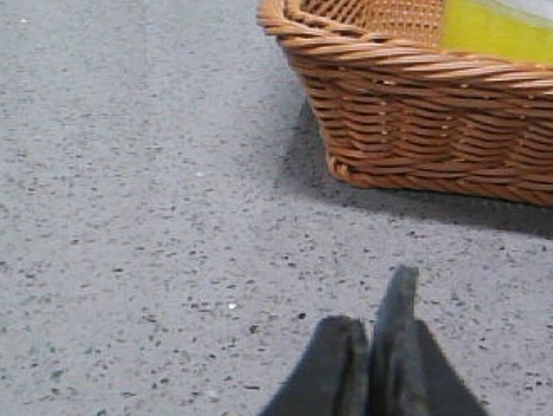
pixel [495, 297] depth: 0.264 m.
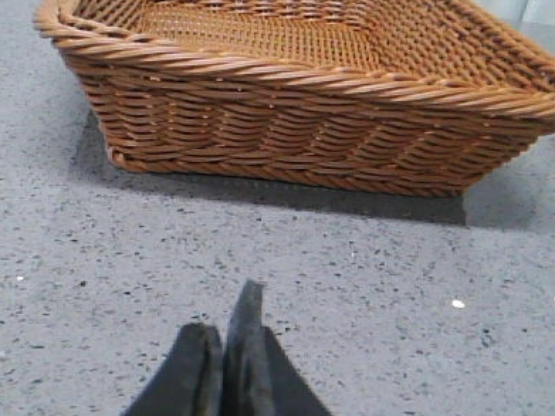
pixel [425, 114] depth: 0.286 m.
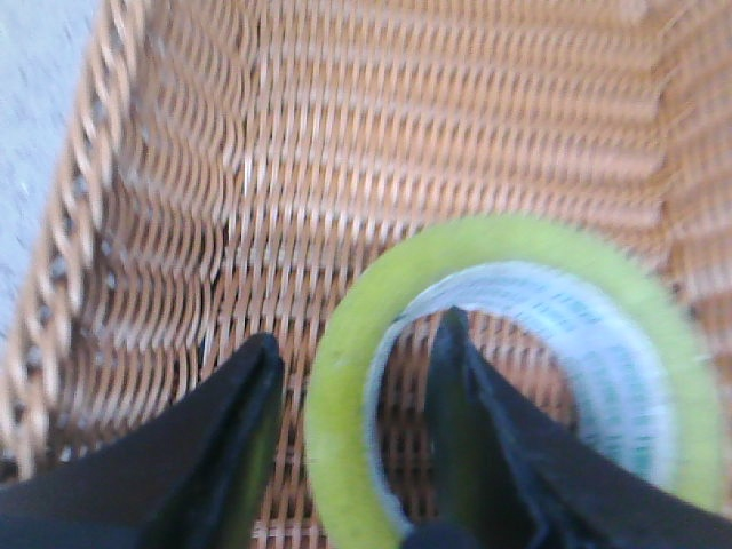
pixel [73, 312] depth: 0.144 m.
